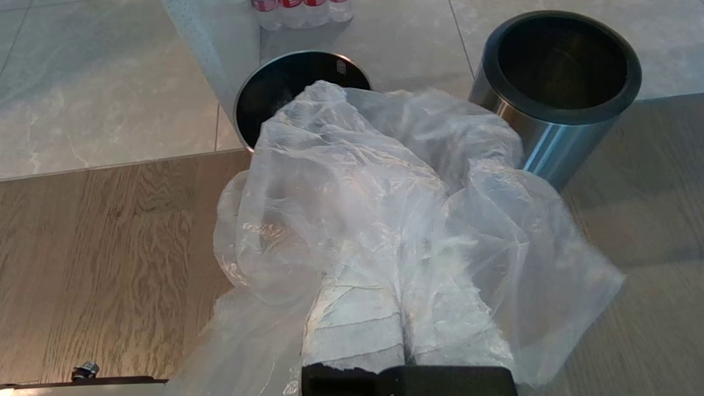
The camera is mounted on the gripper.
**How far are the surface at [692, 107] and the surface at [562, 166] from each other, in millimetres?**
Roughly 532 millimetres in a straight line.

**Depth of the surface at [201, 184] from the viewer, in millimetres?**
About 839 millimetres from the camera.

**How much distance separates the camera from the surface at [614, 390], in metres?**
Maybe 0.633 metres.

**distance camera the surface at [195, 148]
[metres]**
Close to 0.883 metres.

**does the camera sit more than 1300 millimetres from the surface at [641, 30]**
No

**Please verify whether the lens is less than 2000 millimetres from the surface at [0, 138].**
Yes

